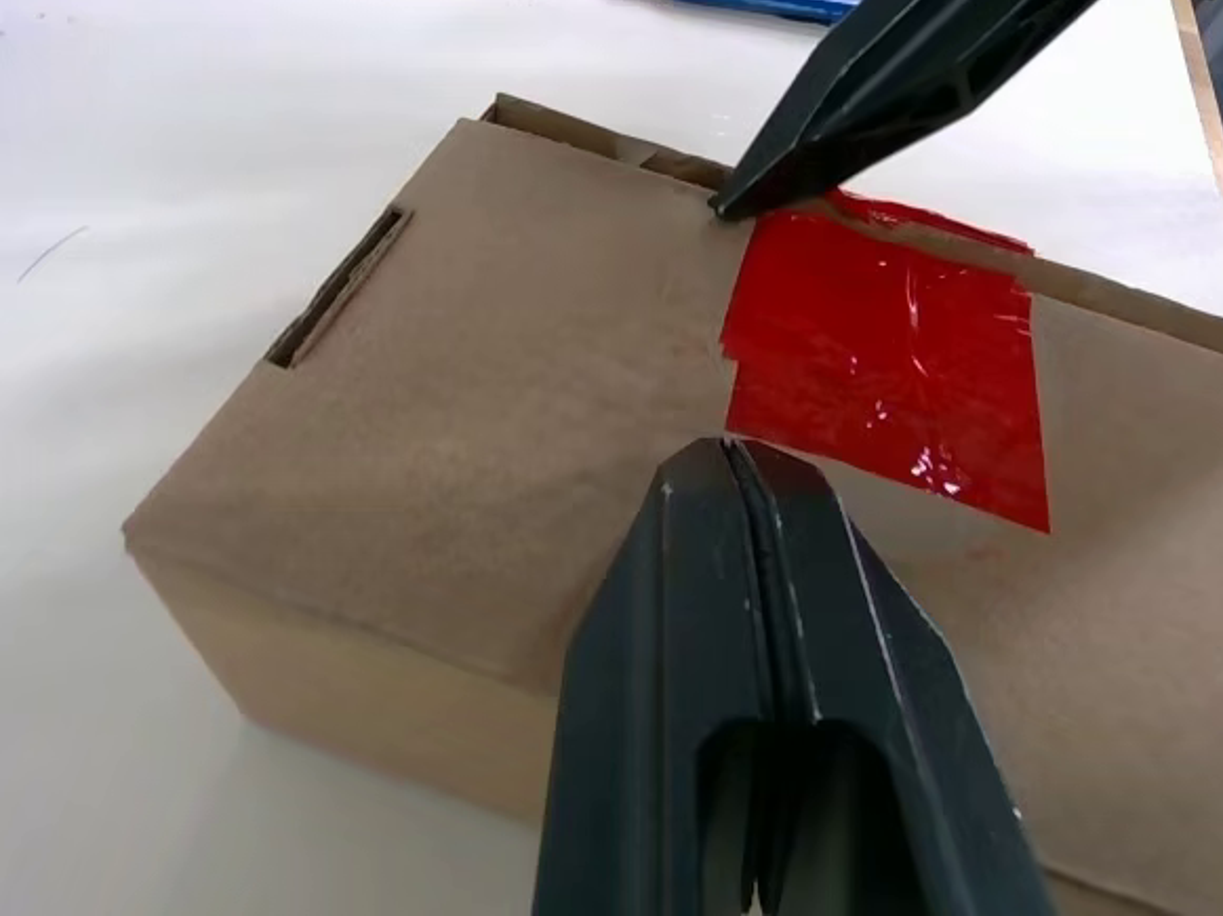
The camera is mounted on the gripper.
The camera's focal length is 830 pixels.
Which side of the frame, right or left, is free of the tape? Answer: left
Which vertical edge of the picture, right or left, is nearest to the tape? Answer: right
